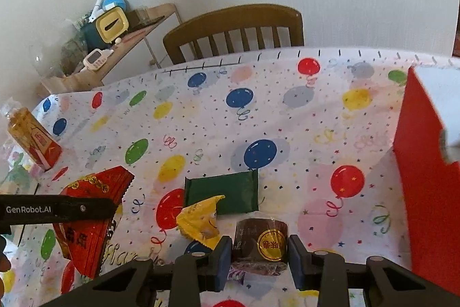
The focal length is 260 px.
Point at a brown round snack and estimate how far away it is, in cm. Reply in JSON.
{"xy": [260, 244], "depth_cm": 12.9}
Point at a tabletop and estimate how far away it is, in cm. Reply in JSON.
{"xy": [279, 118], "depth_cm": 32.7}
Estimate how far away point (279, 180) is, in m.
0.27
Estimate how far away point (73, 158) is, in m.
0.40
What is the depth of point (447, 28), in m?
0.74
